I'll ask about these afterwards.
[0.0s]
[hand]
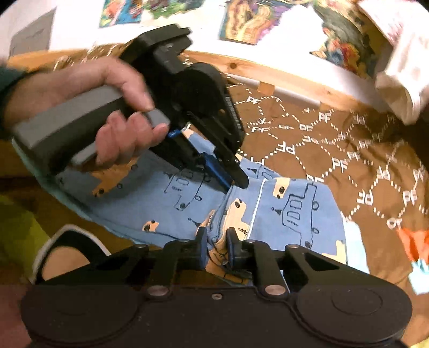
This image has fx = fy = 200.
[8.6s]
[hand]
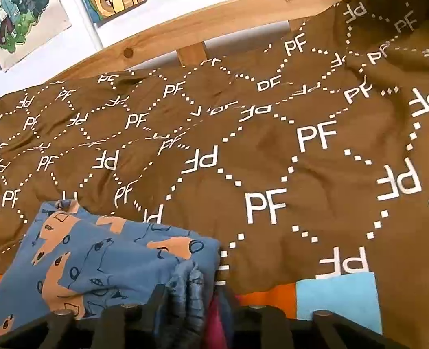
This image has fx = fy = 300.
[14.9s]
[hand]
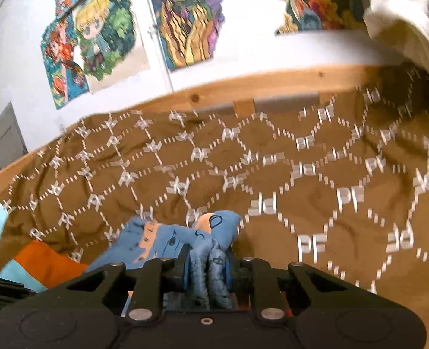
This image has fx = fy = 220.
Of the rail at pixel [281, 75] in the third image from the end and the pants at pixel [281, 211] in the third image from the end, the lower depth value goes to the pants.
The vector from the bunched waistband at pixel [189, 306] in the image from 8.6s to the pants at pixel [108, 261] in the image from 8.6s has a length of 2.8 inches.
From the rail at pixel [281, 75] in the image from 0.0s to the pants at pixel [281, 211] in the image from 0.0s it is 17.6 inches.
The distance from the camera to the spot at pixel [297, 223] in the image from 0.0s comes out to 7.9 inches.
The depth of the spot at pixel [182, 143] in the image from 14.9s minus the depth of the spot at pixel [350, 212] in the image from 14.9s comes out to 9.8 inches.
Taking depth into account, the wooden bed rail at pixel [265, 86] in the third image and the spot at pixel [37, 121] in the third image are 41.2 inches apart.
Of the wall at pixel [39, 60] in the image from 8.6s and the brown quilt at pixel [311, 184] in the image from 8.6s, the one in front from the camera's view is the brown quilt.
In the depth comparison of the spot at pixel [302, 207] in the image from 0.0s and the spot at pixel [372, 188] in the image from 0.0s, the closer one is the spot at pixel [302, 207] in the image from 0.0s.
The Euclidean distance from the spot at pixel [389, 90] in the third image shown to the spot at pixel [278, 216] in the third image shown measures 11.6 inches.
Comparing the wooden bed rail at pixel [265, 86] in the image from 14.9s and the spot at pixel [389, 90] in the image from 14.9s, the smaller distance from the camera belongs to the spot at pixel [389, 90] in the image from 14.9s.
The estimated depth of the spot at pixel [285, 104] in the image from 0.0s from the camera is 19.4 inches.
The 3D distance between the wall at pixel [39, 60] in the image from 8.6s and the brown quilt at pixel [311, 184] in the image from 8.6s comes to 27.1 inches.
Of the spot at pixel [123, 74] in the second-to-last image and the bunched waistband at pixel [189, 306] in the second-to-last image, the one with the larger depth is the spot at pixel [123, 74] in the second-to-last image.
